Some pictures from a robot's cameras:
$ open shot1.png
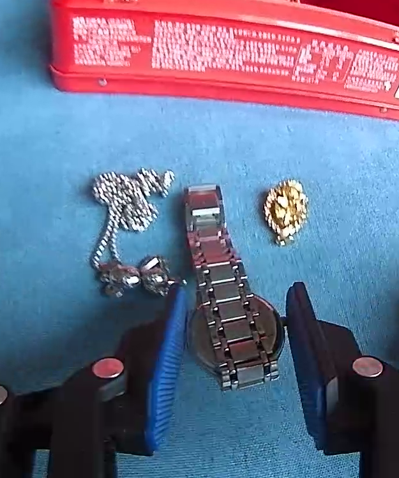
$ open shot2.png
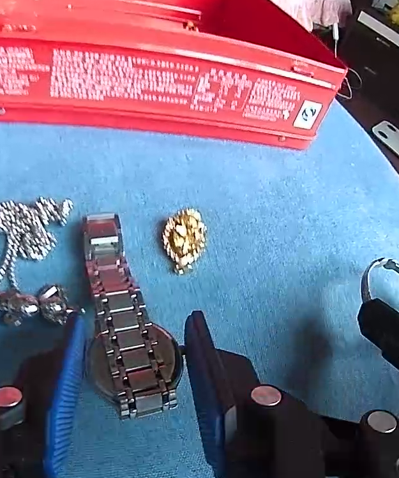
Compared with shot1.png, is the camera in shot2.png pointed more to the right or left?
right
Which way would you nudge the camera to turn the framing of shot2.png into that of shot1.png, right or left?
left
